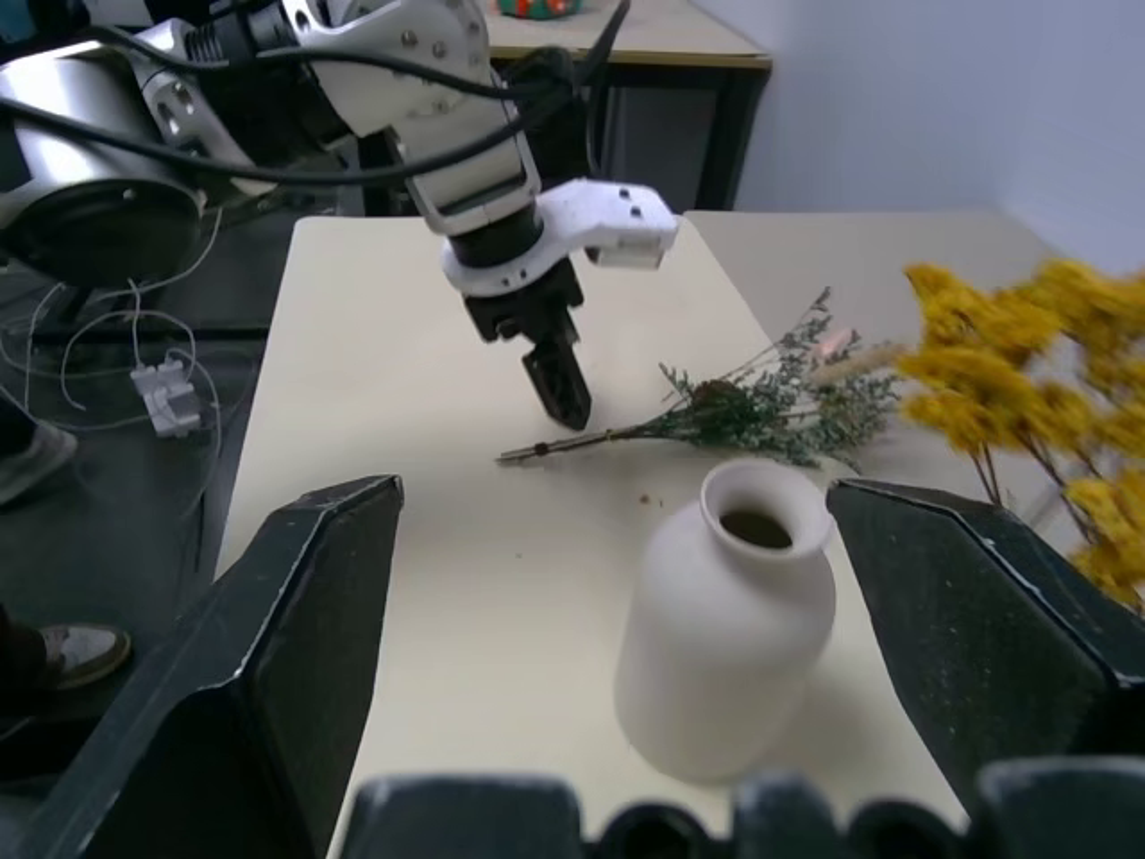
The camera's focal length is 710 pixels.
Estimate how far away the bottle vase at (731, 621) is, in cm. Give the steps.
True span: about 7.7 cm
Opposite edges: (634, 597), (826, 645)
Span in the image = sqrt((826 - 634)^2 + (645 - 597)^2) = 198 px
Depth = focal length * true span / span in the image = 710 * 7.7 / 198 = 27.6 cm
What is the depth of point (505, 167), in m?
0.328
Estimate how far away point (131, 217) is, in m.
0.277
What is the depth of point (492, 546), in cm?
40.8
